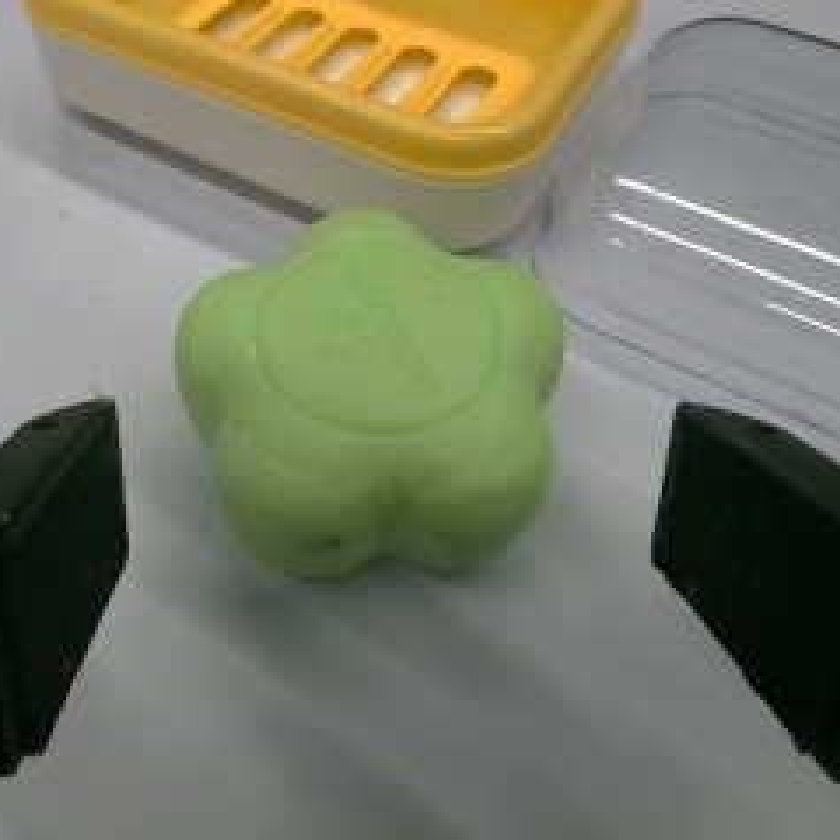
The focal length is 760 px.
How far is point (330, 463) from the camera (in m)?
0.107
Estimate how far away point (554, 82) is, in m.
0.151
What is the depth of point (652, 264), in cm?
17.3
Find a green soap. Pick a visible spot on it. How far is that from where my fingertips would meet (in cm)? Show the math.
Where the fingertips would meet: pixel (384, 464), depth ~ 11.2 cm
Green soap: pixel (372, 393), depth ~ 11.1 cm
Ahead = object depth - fingertip depth = 11.1 - 11.2 = -0.1 cm
Right of the fingertips ~ -0.2 cm
Down from the fingertips ~ -1.0 cm
Total distance = sqrt(ahead**2 + right**2 + down**2) = sqrt((-0.1)**2 + (-0.2)**2 + (-1.0)**2) = 1.0 cm
